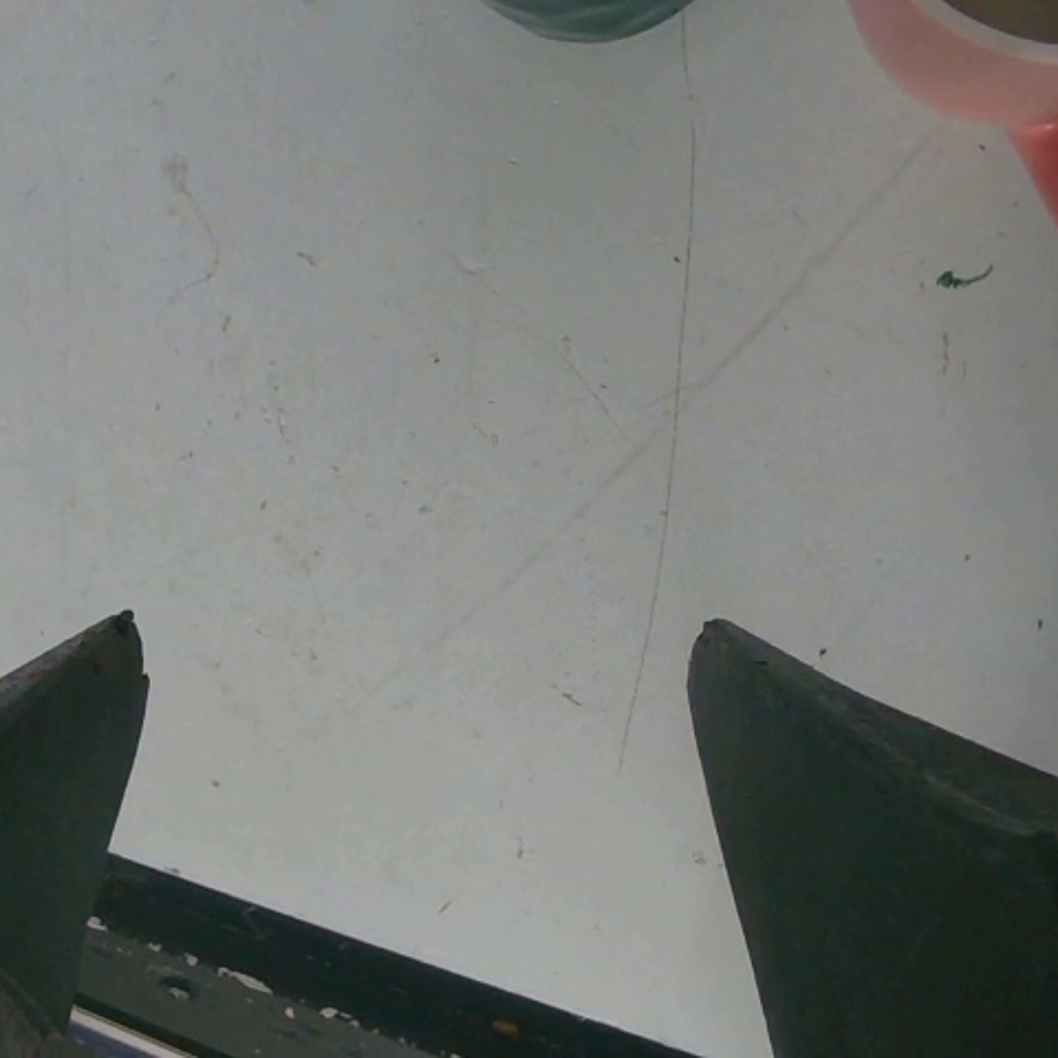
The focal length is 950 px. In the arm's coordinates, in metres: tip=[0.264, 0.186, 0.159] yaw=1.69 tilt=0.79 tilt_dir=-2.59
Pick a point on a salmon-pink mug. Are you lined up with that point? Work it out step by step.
Salmon-pink mug: at (1023, 65)
Spot straight below the gripper: (614, 497)
Gap right in the picture ≈ 0.082 m
Gap up in the picture ≈ 0.088 m
Picture right, in the arm's axes = (cos(yaw), sin(yaw)) = (cos(1.69), sin(1.69)) = (-0.119, 0.993)
Picture up, in the arm's axes = (-sin(yaw), cos(yaw)) = (-0.993, -0.119)
Move = gap right × picture right + gap up × picture up = 0.082 × (-0.119, 0.993) + 0.088 × (-0.993, -0.119) = (-0.097, 0.071) m
Goal = tip + move = (0.264, 0.186) + (-0.097, 0.071) = (0.167, 0.257) m
Length of the move = √((-0.097)² + 0.071²) = 0.120 m
Lined up (within 0.02 m)? 0.120 ≥ 0.02, so no
